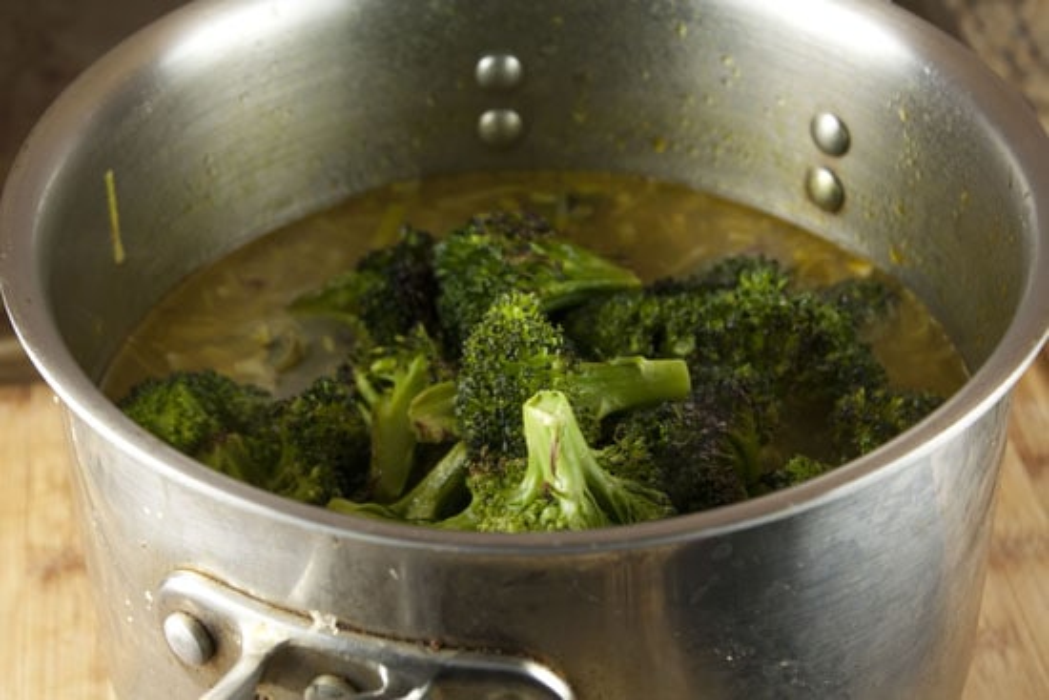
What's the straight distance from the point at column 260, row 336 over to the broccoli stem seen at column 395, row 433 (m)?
0.088 meters or so.
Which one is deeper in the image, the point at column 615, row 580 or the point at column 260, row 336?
That would be the point at column 260, row 336.
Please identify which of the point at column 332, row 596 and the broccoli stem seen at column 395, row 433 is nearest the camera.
Going with the point at column 332, row 596.
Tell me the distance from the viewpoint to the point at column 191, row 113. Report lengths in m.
Estimated at 0.749 meters.
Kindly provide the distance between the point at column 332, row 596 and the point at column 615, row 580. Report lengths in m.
roughly 0.060 meters
